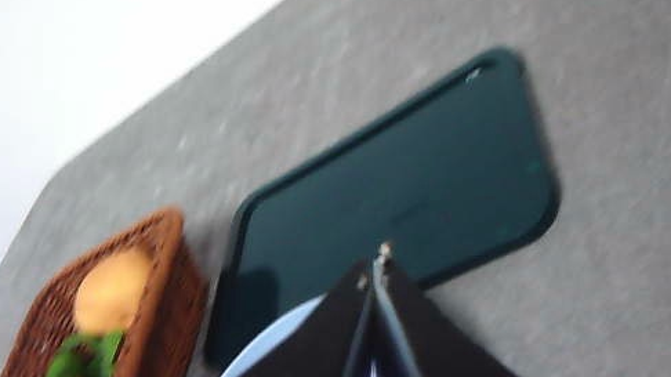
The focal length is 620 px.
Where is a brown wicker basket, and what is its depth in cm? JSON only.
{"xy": [152, 359], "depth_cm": 39.9}
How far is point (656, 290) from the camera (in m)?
0.259
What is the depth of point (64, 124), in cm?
96.5
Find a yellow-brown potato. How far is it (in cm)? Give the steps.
Pixel: (109, 293)
Edges: (95, 332), (124, 250)
Apparent size = sqrt((124 - 95)^2 + (332 - 250)^2) = 87 px
Physical size: about 6.0 cm
Distance = focal length * physical size / apparent size = 620 * 6.0 / 87 = 42.8 cm
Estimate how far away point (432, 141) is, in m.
0.408
